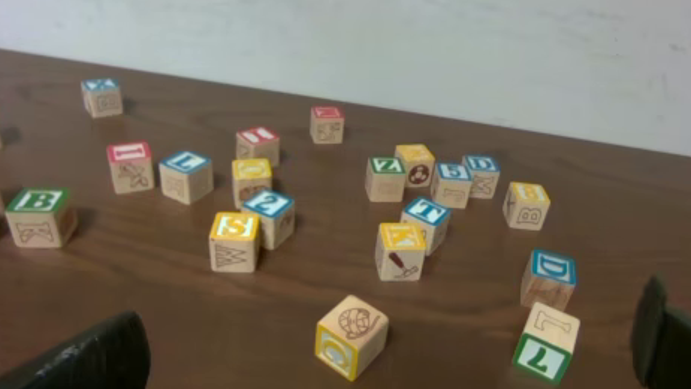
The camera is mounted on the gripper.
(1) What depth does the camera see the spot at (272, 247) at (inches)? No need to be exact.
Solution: 14 in
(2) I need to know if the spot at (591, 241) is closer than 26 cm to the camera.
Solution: No
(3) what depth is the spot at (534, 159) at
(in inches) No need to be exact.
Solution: 21 in
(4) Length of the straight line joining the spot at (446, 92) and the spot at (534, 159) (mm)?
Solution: 139 mm
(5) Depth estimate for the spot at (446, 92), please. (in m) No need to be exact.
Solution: 0.60 m
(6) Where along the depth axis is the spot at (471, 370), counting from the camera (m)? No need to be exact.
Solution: 0.29 m
